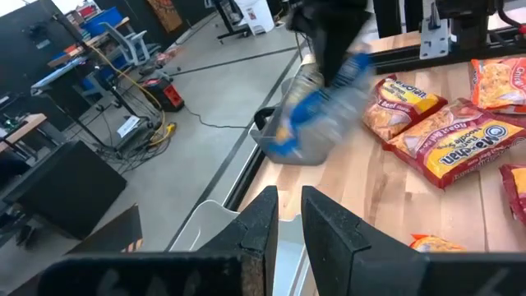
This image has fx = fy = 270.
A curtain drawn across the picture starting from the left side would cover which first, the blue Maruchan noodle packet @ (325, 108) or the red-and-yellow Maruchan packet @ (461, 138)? the blue Maruchan noodle packet
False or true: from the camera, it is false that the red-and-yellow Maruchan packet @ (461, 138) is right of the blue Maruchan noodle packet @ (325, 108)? false
